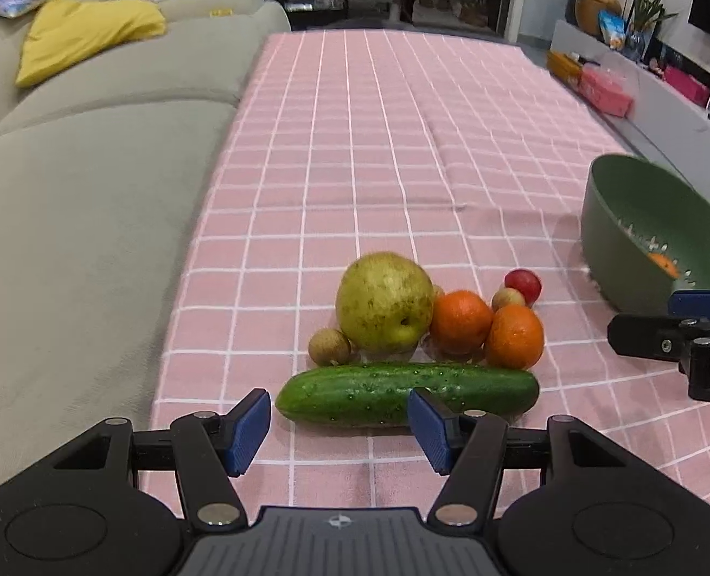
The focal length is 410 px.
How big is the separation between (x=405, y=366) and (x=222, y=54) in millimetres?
789

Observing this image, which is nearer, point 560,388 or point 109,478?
point 109,478

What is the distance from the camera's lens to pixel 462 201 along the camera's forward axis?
38.7 cm

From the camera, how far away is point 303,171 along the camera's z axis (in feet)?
1.358

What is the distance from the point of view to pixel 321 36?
2.601 ft

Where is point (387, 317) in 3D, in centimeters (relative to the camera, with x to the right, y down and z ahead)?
(1.9, 1.7, 23.2)

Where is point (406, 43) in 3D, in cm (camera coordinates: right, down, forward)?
(11.8, -54.3, 77.5)

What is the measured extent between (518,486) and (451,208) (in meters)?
0.258

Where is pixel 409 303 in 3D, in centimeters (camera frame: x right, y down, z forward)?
(3.2, 0.9, 23.3)

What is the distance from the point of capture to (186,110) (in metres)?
0.550

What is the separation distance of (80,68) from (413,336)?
101.8 cm

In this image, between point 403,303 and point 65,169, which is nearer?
point 403,303

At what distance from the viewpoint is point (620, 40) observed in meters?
1.616

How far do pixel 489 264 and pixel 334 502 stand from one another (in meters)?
0.228

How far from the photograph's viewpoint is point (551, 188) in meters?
0.422

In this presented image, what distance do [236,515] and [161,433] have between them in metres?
0.044

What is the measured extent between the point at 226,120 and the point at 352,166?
25.8 centimetres

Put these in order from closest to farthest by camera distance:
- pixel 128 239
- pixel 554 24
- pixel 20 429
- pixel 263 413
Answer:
1. pixel 263 413
2. pixel 20 429
3. pixel 128 239
4. pixel 554 24

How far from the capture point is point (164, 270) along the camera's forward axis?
13.30 inches

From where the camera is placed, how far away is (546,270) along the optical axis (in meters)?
0.334

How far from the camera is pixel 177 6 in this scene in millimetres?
1040

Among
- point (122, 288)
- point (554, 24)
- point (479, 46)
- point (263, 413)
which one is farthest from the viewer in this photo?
point (554, 24)

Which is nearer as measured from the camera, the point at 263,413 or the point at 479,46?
the point at 263,413
